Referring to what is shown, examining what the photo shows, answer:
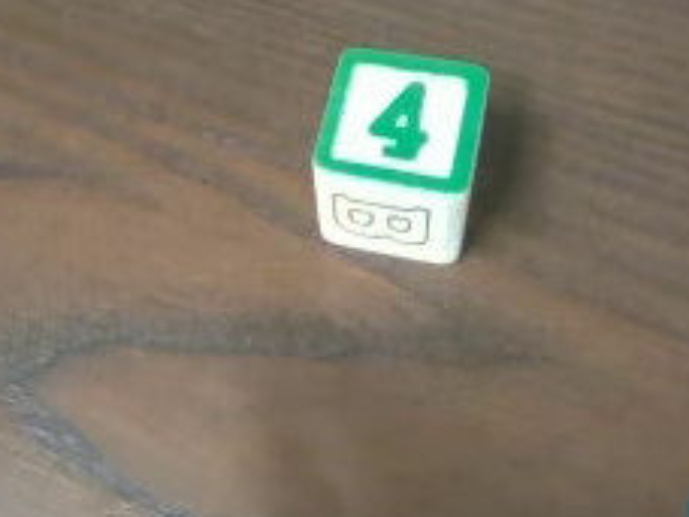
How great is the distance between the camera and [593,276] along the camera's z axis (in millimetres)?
208

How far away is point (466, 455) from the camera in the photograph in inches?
7.62

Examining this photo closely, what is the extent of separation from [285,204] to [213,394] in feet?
0.148

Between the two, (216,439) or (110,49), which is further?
(110,49)

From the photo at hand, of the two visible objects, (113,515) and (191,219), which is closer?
(113,515)

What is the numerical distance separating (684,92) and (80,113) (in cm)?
13.8

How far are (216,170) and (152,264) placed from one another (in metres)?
0.027

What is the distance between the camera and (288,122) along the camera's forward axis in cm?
22.6

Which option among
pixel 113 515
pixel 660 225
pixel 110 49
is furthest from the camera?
pixel 110 49

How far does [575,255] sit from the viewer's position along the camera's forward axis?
0.690ft

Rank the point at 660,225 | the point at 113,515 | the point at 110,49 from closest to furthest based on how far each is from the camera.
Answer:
the point at 113,515 → the point at 660,225 → the point at 110,49

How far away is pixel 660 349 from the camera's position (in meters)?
0.202

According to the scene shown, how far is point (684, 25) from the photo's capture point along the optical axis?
234 mm

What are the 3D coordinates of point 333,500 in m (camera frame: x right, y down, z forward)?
(-0.003, 0.045, 0.190)

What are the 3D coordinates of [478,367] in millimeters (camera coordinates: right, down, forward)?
(25, 21, 201)

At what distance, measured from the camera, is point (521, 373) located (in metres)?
0.200

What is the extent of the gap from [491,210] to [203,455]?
79 mm

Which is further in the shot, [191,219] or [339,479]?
[191,219]

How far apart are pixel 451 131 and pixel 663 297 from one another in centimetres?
5.5

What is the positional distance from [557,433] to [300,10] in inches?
4.53

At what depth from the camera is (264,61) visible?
0.767 feet

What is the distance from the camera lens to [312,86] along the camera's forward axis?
9.08 inches

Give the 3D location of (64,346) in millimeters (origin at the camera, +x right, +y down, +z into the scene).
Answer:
(-59, 19, 204)
